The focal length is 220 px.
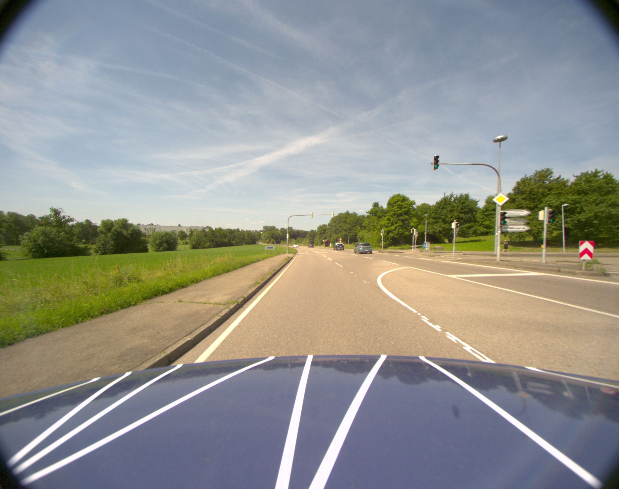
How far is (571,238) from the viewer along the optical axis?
3932 cm

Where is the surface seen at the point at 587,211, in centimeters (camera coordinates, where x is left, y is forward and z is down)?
(-3755, 2946, -484)

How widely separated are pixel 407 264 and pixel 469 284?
723 cm

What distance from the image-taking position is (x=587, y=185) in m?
30.2

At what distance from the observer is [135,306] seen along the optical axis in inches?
212

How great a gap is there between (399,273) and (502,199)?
863 cm

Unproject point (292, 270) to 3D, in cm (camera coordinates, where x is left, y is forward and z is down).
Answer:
(113, 1372, 150)

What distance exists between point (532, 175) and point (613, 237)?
13.5 meters

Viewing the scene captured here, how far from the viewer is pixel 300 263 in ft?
62.4

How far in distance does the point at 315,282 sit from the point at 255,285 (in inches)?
107

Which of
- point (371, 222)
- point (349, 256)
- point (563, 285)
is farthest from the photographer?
point (371, 222)

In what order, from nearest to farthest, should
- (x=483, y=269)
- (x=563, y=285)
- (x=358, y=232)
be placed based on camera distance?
1. (x=563, y=285)
2. (x=483, y=269)
3. (x=358, y=232)

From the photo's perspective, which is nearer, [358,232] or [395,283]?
[395,283]

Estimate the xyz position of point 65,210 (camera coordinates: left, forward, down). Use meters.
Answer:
(71.02, 62.82, -10.47)

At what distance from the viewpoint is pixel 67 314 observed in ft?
14.0

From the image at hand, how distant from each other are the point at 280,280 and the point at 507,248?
1516 inches

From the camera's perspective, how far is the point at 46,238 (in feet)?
183

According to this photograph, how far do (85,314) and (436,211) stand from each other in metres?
64.5

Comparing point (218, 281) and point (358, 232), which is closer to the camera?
point (218, 281)

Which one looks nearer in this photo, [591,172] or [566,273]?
[566,273]

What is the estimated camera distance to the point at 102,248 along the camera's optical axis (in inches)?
2913

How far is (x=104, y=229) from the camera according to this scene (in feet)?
253

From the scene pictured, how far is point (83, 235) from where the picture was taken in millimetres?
65428
